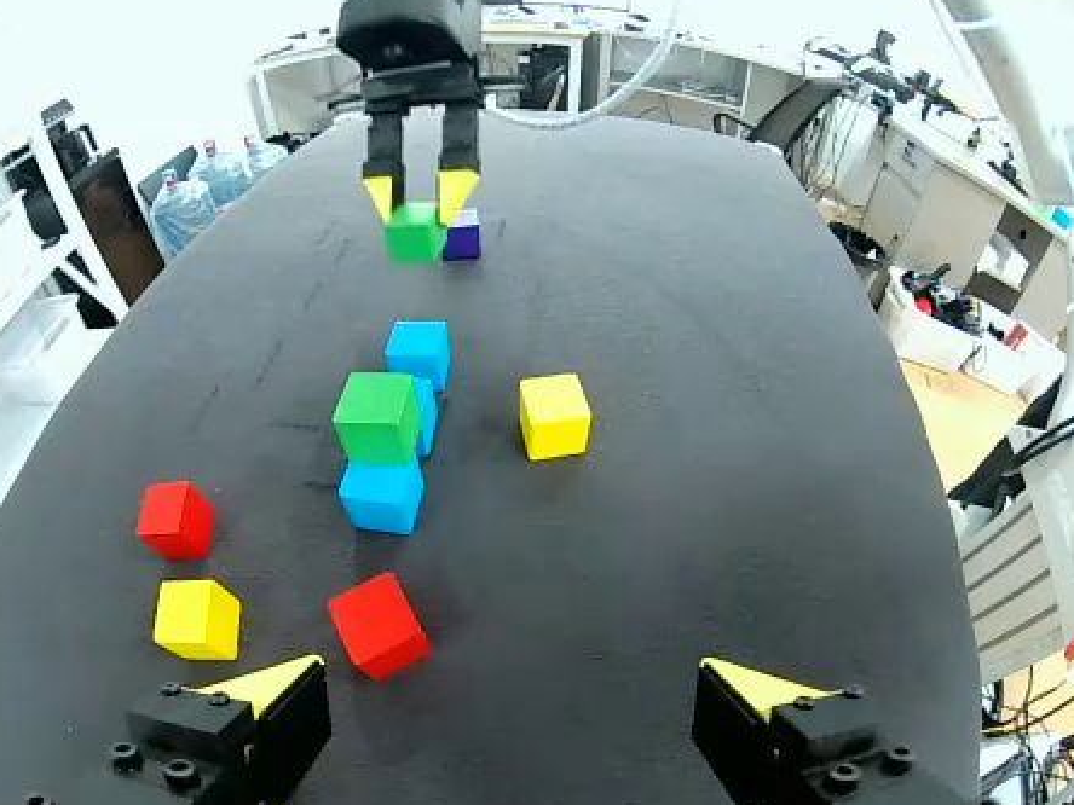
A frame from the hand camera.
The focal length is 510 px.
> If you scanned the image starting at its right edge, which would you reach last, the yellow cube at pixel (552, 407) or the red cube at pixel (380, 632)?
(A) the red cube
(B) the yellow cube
A
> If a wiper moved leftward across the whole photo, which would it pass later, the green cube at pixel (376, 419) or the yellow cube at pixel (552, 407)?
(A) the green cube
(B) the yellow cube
A
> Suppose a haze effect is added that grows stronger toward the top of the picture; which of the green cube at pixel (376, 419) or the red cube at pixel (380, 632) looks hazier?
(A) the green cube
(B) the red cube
A
